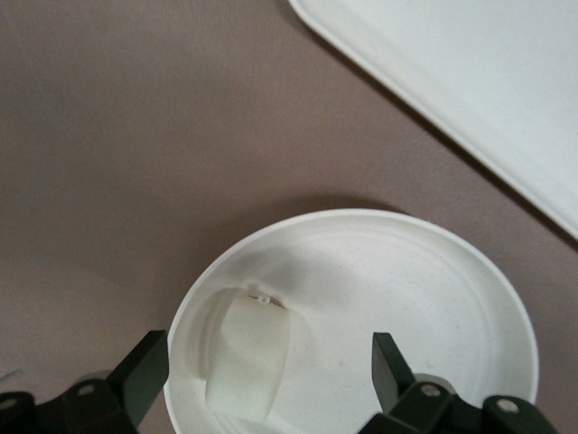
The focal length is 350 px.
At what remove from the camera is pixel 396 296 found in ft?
0.650

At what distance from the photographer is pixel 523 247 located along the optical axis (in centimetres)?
19.6

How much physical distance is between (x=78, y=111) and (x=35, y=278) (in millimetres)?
102

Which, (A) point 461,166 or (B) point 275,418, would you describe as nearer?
(A) point 461,166

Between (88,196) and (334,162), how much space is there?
0.137 m

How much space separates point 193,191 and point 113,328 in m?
0.101

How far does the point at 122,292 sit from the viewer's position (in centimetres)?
20.7

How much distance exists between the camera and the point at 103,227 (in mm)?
197

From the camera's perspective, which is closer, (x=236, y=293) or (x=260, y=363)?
(x=260, y=363)

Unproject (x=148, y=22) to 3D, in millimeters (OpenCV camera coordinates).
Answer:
(-71, -99, 173)

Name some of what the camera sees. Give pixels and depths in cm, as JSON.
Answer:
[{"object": "bun", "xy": [248, 361], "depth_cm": 17.3}]

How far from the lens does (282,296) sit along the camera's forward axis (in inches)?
7.89

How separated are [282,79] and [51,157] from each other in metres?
0.132

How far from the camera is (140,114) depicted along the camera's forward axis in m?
0.183

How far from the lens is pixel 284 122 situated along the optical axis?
0.183 metres

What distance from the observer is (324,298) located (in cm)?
20.0

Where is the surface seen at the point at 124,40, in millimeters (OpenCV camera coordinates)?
(-84, -91, 175)
